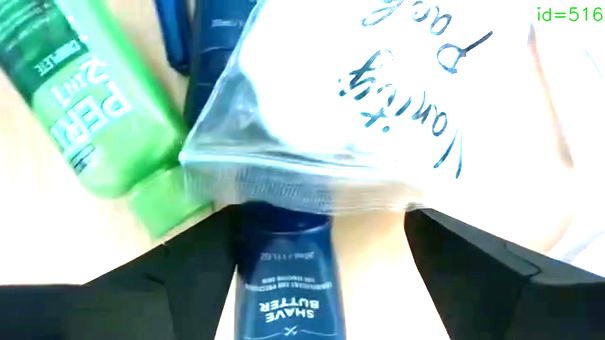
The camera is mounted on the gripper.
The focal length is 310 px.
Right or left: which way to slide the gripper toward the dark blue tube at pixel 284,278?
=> left
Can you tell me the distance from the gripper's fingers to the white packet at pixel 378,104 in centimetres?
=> 4.9
